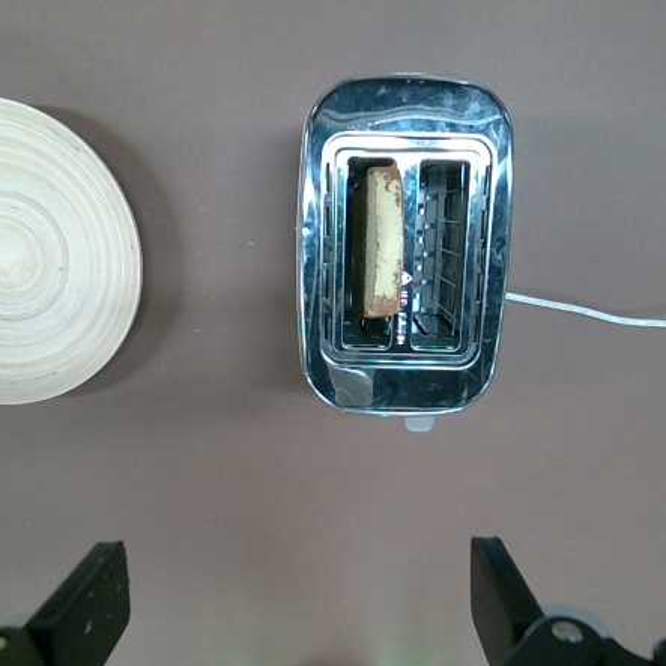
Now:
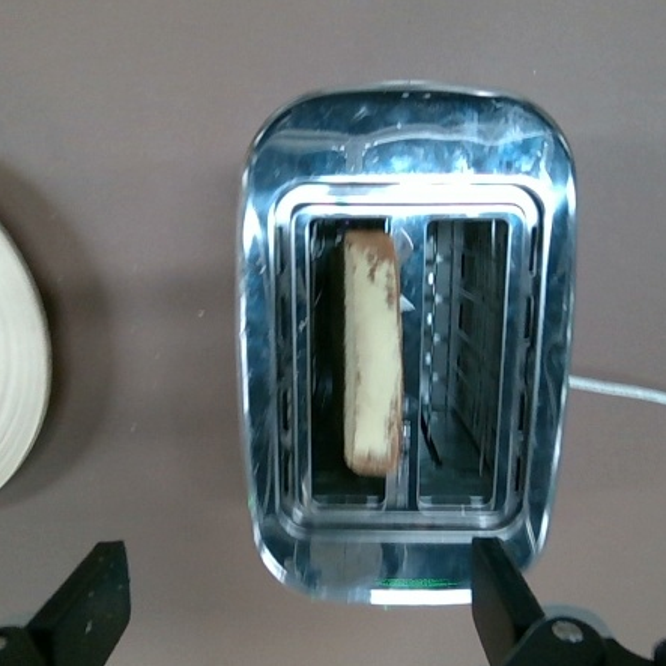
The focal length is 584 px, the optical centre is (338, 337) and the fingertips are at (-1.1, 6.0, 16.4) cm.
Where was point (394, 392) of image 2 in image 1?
[399, 255]
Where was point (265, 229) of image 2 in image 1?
[319, 163]
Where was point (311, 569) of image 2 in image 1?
[341, 389]
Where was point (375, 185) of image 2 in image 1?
[388, 137]
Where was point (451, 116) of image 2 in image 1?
[436, 95]
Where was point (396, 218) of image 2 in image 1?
[400, 161]
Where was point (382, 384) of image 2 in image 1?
[392, 250]
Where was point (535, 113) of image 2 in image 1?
[488, 94]
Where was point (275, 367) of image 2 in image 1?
[322, 253]
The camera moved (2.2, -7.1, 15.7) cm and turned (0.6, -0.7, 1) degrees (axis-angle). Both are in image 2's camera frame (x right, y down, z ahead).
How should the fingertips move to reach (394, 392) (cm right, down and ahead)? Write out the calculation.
Same point in image 1: (399, 255)
Lens distortion: small
Without the rotation = (399, 255) rotated by (-0.6, 0.7, -1) degrees = (405, 260)
Shift in y = 260 - 392 = -132 px
Pixels from centre = 260 - 337 = -77 px
Depth = (focal length · move down - pixels from centre · move ahead) / shift = (584 · (-7.1) - (-77) · 15.7) / (-132) = (-4146.4 - (-1208.9)) / (-132) = -2937.5 / (-132) = 22.3 cm
Right of the camera = (x - centre x) · depth / focal length = (394 - 338) · 22.3 / 584 = 2.1 cm
Down from the camera = (y - centre y) · depth / focal length = (392 - 337) · 22.3 / 584 = 2.1 cm
From the fingertips = (right, down, depth) - fingertips = (2.1, 2.1, 22.3) - (-1.1, 6.0, 16.4) = (3.2, -3.9, 5.9) cm
Is that point where the fingertips would close? no
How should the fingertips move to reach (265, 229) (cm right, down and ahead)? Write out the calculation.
Same point in image 1: (319, 163)
Lens distortion: small
Without the rotation = (319, 163) rotated by (-0.6, 0.7, -1) degrees = (323, 170)
Shift in y = 170 - 229 = -59 px
Pixels from centre = 170 - 337 = -167 px
Depth = (focal length · move down - pixels from centre · move ahead) / shift = (584 · (-7.1) - (-167) · 15.7) / (-59) = (-4146.4 - (-2621.9)) / (-59) = -1524.5 / (-59) = 25.8 cm
Right of the camera = (x - centre x) · depth / focal length = (265 - 338) · 25.8 / 584 = -3.2 cm
Down from the camera = (y - centre y) · depth / focal length = (229 - 337) · 25.8 / 584 = -4.8 cm
From the fingertips = (right, down, depth) - fingertips = (-3.2, -4.8, 25.8) - (-1.1, 6.0, 16.4) = (-2.1, -10.8, 9.4) cm
Is that point where the fingertips would close? no
